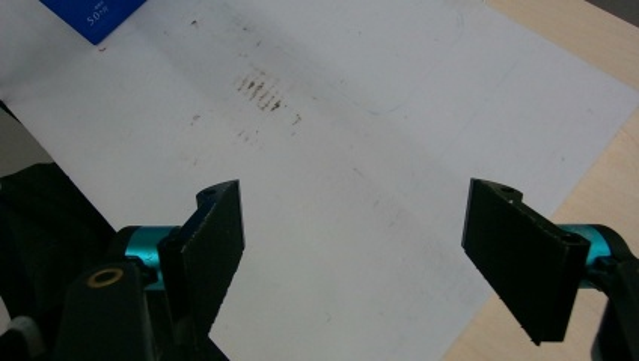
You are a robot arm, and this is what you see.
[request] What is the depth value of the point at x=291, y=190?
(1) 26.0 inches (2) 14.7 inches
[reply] 2
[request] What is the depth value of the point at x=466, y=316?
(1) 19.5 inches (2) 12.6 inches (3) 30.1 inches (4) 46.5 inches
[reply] 2
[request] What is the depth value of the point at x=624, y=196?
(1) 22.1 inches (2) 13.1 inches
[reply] 2
